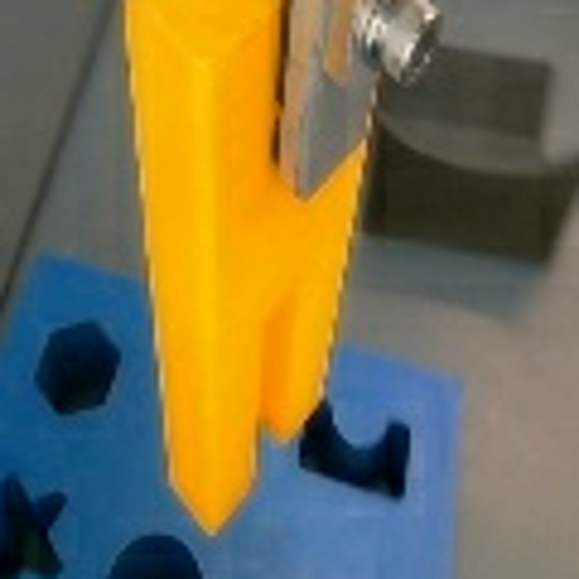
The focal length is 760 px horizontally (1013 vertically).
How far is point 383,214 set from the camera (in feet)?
1.561

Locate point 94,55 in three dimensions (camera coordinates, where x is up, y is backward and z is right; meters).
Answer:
(0.131, -0.547, -0.145)

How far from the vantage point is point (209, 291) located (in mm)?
153

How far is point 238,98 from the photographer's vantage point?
0.402ft

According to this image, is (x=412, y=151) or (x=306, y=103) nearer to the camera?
(x=306, y=103)

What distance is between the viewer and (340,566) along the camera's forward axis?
0.340m

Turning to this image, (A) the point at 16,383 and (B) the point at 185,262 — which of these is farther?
(A) the point at 16,383

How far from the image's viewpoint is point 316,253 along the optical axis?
18.3cm

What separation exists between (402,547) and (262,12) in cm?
26.4

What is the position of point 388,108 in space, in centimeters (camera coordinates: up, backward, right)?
(9.4, -52.7, 6.7)

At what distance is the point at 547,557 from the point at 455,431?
0.079 metres

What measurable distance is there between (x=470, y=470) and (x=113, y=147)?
276 millimetres

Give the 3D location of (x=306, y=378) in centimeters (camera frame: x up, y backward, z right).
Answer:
(-2.0, -22.7, 0.5)

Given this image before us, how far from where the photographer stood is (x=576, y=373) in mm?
455

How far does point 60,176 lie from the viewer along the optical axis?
0.493 m

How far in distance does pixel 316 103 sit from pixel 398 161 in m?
0.330

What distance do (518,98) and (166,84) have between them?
442mm

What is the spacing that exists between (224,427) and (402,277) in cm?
29.5

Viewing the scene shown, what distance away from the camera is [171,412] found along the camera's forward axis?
0.678 ft

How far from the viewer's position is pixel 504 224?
18.45 inches

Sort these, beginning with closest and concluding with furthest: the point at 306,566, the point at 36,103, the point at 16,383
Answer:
the point at 306,566
the point at 16,383
the point at 36,103

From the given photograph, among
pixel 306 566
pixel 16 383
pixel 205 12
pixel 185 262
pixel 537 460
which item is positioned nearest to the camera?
pixel 205 12

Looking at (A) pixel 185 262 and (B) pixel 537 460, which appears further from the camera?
(B) pixel 537 460
